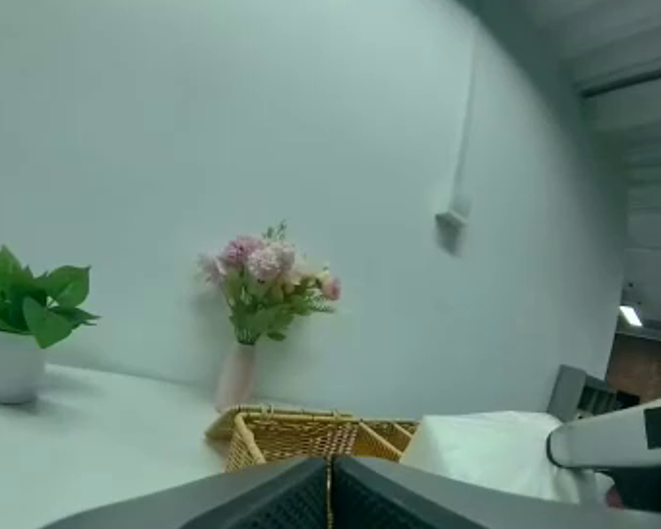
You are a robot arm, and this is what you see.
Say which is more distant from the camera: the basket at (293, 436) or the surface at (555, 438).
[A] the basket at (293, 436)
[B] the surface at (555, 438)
[A]
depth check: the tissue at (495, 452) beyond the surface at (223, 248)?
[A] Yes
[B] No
[B]
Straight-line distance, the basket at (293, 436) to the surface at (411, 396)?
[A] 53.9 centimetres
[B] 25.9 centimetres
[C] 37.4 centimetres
[A]
